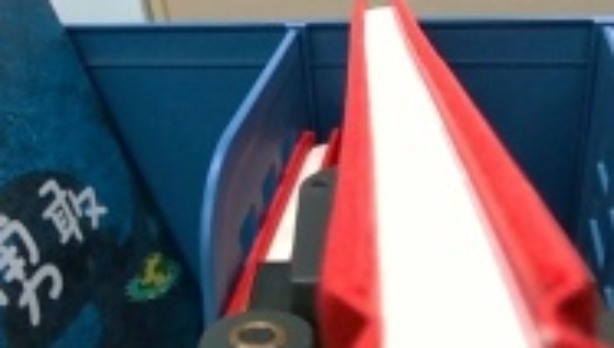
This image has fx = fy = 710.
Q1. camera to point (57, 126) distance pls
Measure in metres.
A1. Looks like 0.206 m.

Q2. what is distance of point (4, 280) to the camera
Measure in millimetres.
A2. It's roughly 181 mm from the lens.

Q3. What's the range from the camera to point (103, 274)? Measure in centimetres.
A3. About 21.5 cm from the camera.

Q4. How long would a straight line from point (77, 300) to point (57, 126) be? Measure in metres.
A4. Looks like 0.050 m.

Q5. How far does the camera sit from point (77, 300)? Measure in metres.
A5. Approximately 0.203 m.

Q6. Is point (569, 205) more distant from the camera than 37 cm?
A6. No

